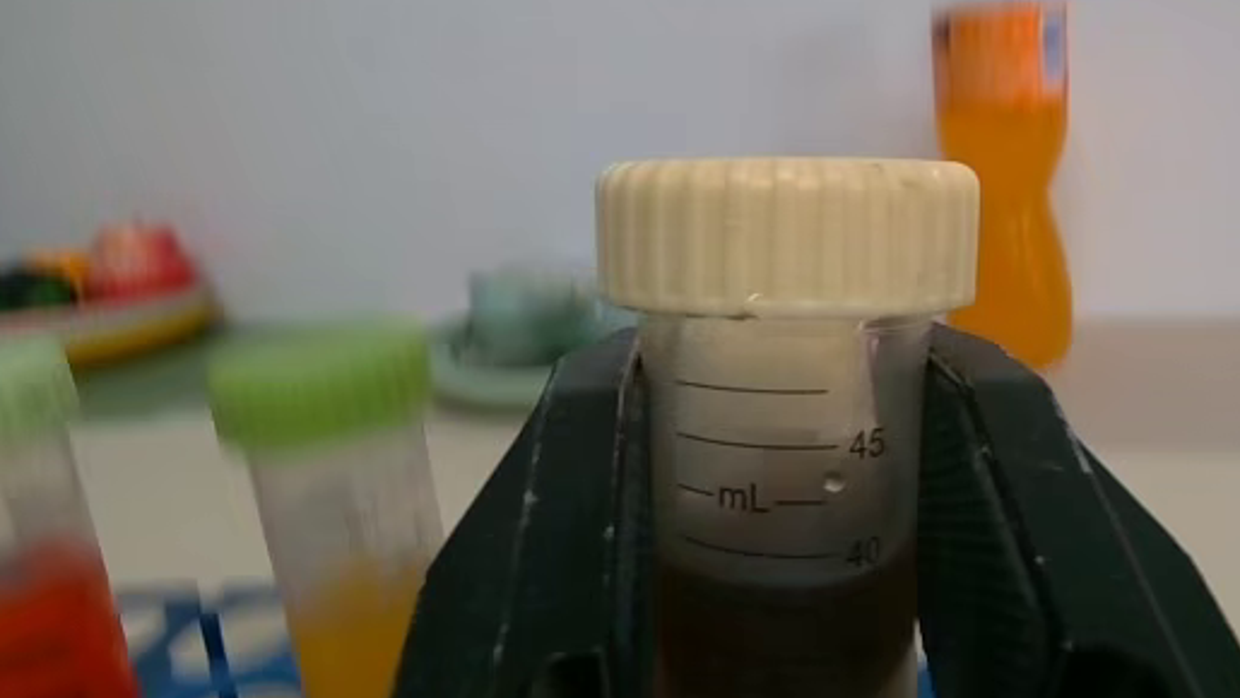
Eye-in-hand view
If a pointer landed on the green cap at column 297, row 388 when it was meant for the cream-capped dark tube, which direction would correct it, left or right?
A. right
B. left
A. right
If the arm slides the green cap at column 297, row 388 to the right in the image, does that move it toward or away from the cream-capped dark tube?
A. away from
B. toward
B. toward
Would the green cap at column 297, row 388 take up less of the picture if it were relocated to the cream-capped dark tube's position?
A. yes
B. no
B. no
